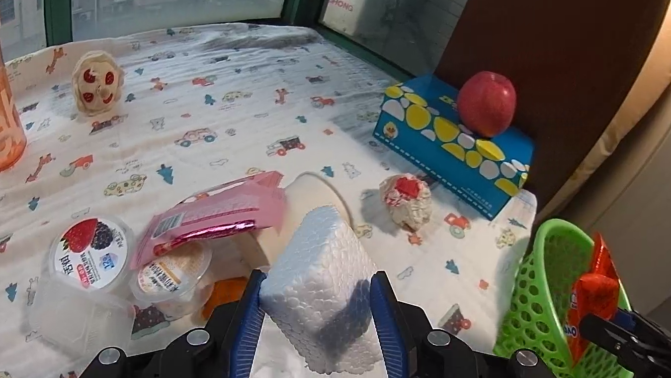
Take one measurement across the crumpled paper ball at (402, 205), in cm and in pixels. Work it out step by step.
Actual size ~ 5.6 cm
Edges: (392, 221), (420, 179)
Apparent size = sqrt((420 - 392)**2 + (221 - 179)**2) = 50 px
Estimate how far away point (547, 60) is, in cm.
34.5
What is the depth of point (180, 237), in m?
0.202
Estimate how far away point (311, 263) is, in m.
0.110
